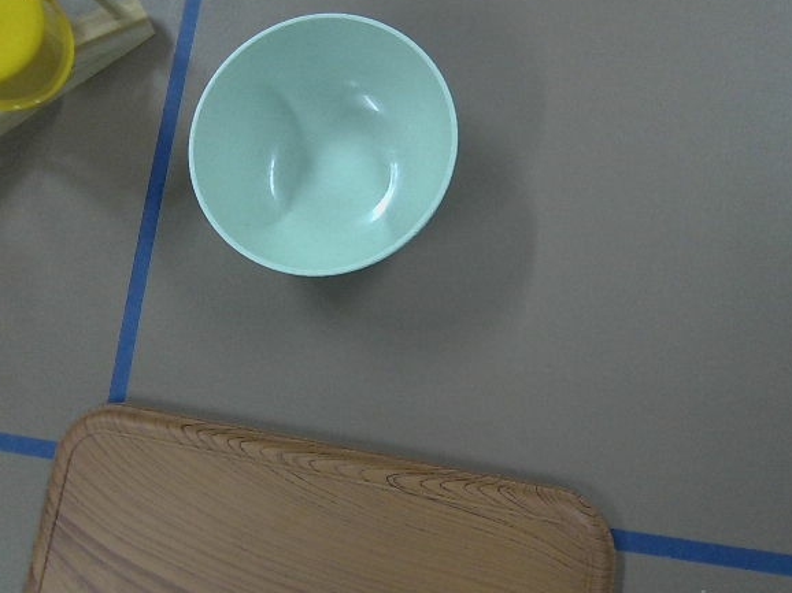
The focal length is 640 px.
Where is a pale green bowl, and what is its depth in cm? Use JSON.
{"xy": [324, 144], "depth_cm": 36.5}
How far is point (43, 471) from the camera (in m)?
0.36
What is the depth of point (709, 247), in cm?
33.9
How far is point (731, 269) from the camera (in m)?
0.34
